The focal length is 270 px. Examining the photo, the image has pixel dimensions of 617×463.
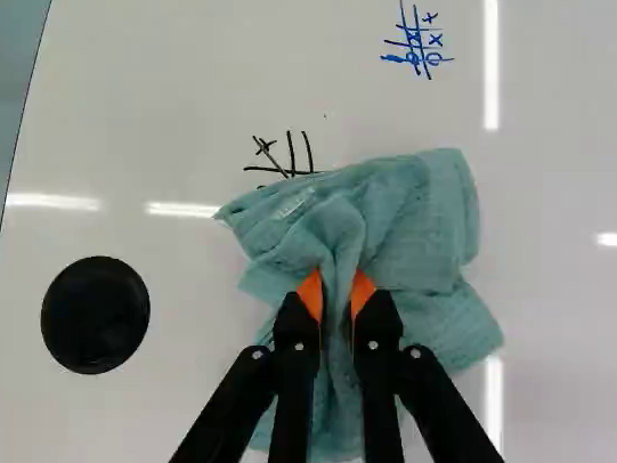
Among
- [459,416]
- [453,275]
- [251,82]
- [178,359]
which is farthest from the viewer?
[251,82]

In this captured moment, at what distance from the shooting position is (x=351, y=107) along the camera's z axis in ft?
0.761

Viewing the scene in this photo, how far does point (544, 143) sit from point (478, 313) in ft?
0.504

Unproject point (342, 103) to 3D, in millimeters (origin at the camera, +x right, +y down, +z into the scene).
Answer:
(30, -109, 234)

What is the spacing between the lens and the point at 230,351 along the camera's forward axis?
0.213 m

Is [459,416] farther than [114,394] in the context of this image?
No

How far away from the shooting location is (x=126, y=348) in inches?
8.72

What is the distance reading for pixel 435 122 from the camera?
0.222 metres

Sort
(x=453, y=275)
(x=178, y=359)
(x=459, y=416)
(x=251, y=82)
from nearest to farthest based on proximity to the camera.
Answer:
1. (x=459, y=416)
2. (x=453, y=275)
3. (x=178, y=359)
4. (x=251, y=82)

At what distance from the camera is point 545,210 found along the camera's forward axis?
20.1cm

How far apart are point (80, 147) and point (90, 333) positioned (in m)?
0.157

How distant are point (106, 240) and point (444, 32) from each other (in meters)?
0.339

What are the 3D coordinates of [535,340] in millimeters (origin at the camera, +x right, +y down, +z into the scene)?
(173, 83, 188)

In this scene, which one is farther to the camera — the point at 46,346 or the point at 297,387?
the point at 46,346

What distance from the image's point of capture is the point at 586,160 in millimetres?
203

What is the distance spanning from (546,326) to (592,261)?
0.213 ft

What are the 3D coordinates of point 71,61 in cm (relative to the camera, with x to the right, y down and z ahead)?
(-21.8, -15.7, 26.8)

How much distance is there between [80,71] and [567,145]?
1.420ft

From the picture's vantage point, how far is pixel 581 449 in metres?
0.173

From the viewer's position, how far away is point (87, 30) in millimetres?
271

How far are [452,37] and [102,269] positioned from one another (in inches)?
14.03

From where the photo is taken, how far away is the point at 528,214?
7.97 inches

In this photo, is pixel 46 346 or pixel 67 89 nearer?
pixel 46 346
